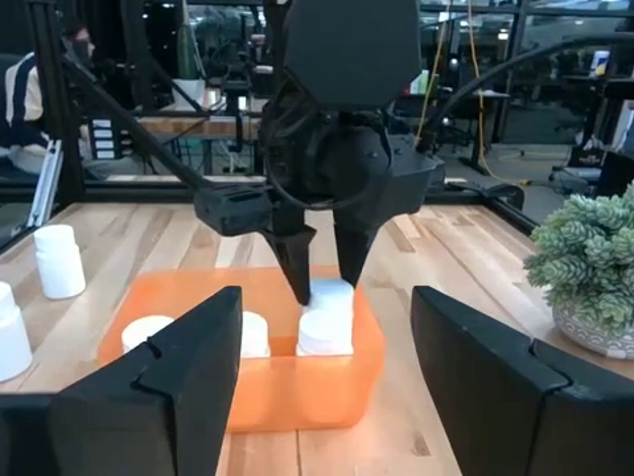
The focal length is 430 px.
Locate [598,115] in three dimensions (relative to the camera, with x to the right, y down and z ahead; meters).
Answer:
(2.368, -1.029, 3.706)

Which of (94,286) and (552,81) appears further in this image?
(552,81)

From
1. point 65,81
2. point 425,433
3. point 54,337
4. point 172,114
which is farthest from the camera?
point 172,114

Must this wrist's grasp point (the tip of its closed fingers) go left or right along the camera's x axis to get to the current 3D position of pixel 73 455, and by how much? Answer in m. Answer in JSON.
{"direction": "left", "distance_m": 0.028}

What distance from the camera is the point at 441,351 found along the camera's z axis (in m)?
0.089

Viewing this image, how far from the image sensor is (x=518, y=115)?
4027 millimetres

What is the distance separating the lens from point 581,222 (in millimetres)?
376

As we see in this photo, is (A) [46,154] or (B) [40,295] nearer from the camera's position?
(B) [40,295]

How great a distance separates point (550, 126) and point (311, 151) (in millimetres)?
4467

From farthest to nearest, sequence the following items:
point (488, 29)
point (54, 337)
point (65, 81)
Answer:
point (488, 29) → point (65, 81) → point (54, 337)

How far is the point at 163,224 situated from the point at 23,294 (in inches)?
9.48

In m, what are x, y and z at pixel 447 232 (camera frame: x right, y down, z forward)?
(0.201, -0.009, 0.678)

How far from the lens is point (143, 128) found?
28.06 inches

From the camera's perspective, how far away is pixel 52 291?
441 mm

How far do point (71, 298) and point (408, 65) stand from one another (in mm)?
420

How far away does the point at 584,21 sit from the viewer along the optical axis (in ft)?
12.797

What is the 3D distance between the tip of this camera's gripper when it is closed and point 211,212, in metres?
0.163

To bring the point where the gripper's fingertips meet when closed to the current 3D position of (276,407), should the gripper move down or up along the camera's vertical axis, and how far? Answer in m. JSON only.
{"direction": "down", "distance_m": 0.096}

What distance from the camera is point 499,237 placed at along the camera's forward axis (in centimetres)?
66.2

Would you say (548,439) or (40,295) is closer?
(548,439)

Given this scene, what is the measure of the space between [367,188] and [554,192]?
150.66 inches

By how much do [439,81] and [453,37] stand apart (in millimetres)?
418

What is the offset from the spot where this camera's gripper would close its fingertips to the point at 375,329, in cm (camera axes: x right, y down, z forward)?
(3.6, 4.6, 19.5)

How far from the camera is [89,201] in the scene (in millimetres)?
743

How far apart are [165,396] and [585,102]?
15.554 feet

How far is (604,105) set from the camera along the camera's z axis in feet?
11.983

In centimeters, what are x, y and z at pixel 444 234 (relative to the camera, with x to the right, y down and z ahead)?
(19.3, -0.5, 66.6)
